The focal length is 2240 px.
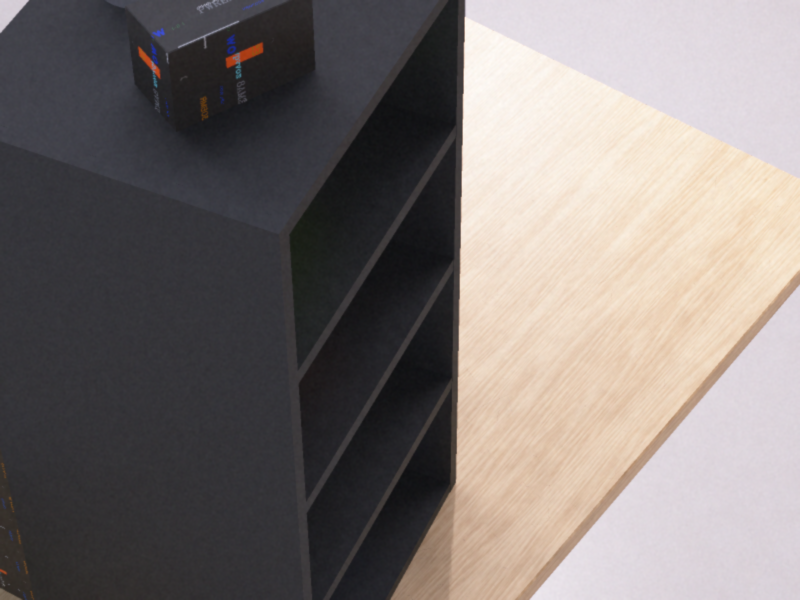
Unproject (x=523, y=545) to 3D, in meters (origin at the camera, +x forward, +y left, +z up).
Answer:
(2.310, -0.127, -0.253)

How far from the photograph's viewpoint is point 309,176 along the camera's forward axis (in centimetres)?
167.7

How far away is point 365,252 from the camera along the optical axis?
6.102 feet

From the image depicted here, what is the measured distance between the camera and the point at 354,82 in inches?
68.73

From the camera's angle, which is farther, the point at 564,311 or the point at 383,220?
the point at 564,311

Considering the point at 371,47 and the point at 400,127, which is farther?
the point at 400,127

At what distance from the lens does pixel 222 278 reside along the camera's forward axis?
5.589 feet

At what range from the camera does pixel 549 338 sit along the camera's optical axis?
2.499 metres

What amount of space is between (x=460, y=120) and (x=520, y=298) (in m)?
0.597

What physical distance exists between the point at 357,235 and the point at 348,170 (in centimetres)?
7.8

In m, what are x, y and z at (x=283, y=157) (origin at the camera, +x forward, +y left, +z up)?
(1.690, 0.088, 0.107)

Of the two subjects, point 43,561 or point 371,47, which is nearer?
point 371,47

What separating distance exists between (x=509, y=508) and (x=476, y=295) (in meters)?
0.302

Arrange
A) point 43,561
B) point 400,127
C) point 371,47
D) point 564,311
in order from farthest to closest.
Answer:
point 564,311
point 43,561
point 400,127
point 371,47

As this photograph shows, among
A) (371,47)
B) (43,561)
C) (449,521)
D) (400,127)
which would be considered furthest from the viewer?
(449,521)

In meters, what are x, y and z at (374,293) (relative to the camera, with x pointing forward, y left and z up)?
(2.061, 0.023, 0.006)

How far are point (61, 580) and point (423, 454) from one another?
1.333ft

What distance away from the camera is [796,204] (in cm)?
263.6

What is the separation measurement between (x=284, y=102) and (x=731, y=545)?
1600 millimetres

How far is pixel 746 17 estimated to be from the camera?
3901 mm

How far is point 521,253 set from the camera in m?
2.586

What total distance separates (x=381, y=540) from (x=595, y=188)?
1.901 ft

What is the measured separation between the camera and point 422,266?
208.4 cm
